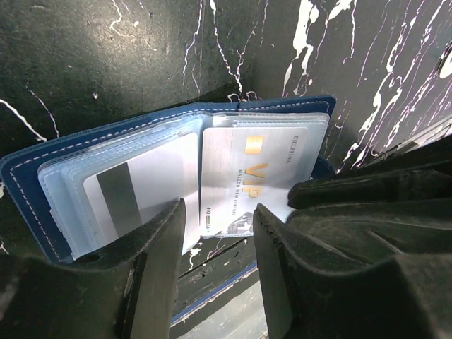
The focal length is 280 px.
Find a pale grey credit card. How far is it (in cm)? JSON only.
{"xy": [251, 164], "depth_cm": 15.1}
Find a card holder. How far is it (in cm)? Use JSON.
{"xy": [21, 167], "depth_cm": 9.3}
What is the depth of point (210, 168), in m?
0.15
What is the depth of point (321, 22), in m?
0.15
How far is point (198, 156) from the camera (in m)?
0.14
